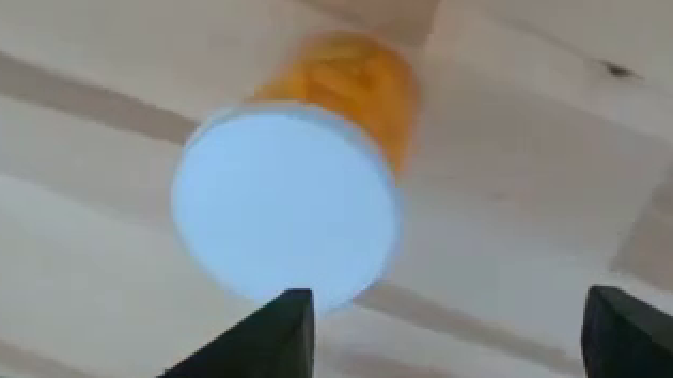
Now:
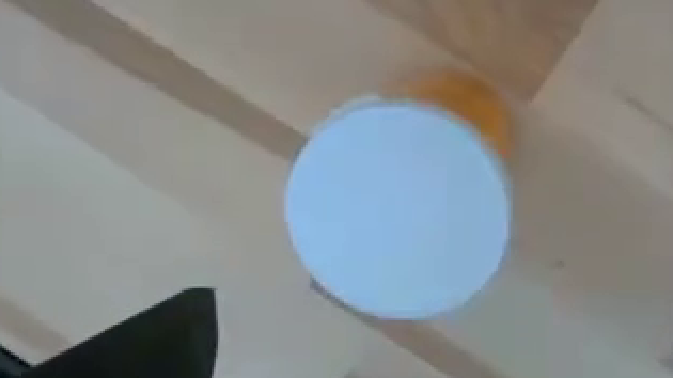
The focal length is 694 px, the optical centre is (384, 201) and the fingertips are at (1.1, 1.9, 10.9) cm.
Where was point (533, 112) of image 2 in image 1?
[428, 56]
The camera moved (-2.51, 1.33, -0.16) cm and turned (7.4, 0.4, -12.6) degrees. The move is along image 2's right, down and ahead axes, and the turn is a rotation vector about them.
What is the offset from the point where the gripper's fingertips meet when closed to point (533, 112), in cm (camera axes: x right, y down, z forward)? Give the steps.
In image 1: (428, 56)
Lens distortion: small
Without the rotation = (428, 56) rotated by (-7.4, -0.4, 12.6) degrees = (443, 159)
Parallax in x = 443 − 533 = -90 px
Pixels from centre = 443 − 384 = 59 px
Depth = (focal length × move right − pixels from centre × move ahead) ÷ parallax = (694 × (-2.51) − 59 × (-0.16)) ÷ (-90) = (-1741.94 − (-9.44)) ÷ (-90) = -1732.5 ÷ (-90) = 19.2 cm
Right of the camera = (x − centre x) × depth ÷ focal length = (533 − 384) × 19.2 ÷ 694 = 4.1 cm
Down from the camera = (y − centre y) × depth ÷ focal length = (112 − 201) × 19.2 ÷ 694 = -2.5 cm
Offset = (right, down, depth) − fingertips = (4.1, -2.5, 19.2) − (1.1, 1.9, 10.9) = (3.0, -4.4, 8.3) cm
Would closing now pinch that exact spot? no
